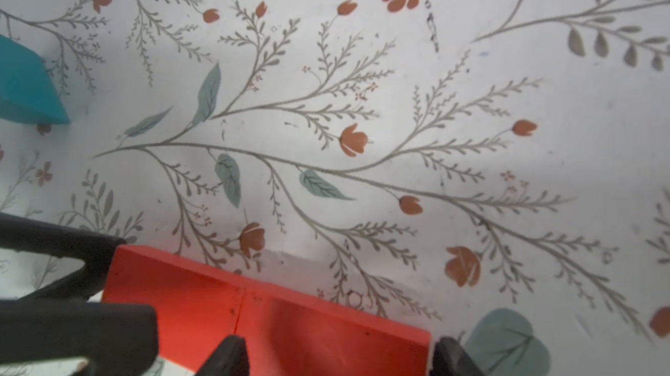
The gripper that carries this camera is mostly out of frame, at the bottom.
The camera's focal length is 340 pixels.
How do I get my jaws over to the teal triangle? Need all three directions.
Left: 6.5in; up: 1.9in; forward: 4.0in.

